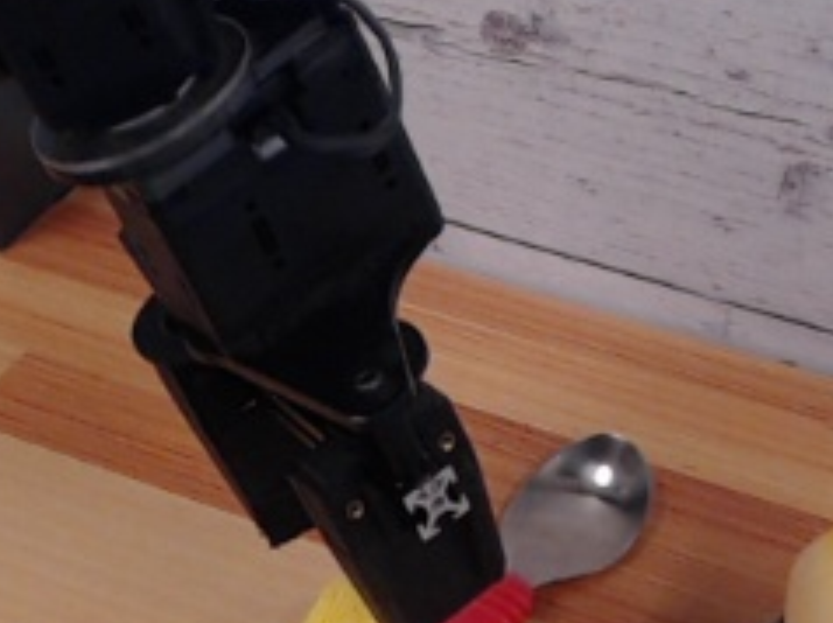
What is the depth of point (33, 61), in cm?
33.6
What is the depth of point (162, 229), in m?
0.351
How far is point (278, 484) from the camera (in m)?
0.432
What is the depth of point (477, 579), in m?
0.392
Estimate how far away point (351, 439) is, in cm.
35.6
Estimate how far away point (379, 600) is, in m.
0.380
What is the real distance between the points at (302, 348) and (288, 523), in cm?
8.1
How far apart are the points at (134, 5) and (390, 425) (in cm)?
7.7
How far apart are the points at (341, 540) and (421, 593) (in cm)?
2.3
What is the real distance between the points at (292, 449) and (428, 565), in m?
0.058
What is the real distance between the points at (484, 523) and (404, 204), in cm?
5.8
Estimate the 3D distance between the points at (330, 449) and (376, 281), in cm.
3.1
